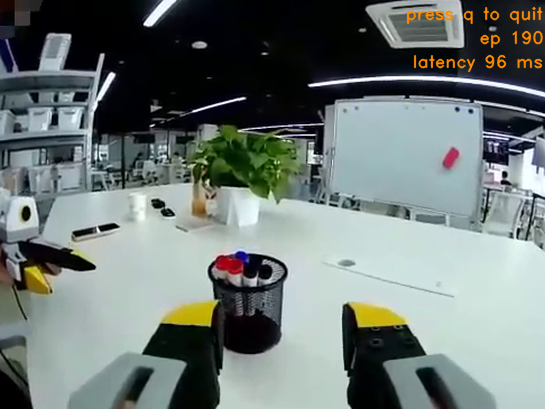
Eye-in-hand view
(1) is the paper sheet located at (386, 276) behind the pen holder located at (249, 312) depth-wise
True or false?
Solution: True
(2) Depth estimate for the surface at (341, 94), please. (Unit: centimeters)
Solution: Its depth is about 438.5 cm.
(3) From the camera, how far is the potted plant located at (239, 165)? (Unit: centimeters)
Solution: I'd estimate 67.9 cm.
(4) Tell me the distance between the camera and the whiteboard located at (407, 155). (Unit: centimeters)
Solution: Approximately 110.0 cm.
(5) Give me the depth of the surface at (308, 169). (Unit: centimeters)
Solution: 480.8 cm from the camera.
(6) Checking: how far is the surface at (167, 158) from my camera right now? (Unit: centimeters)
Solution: Close to 528.9 cm.
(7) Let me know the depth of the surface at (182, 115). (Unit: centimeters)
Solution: About 498.5 cm from the camera.
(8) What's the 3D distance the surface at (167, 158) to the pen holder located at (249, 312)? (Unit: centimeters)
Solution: My estimate is 579.0 cm.
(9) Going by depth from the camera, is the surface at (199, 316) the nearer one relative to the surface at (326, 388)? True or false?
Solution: True
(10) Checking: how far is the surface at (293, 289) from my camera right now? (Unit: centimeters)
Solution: It's 39.9 cm away.
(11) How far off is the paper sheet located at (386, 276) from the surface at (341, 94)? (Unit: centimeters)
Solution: It comes to 478.9 cm.
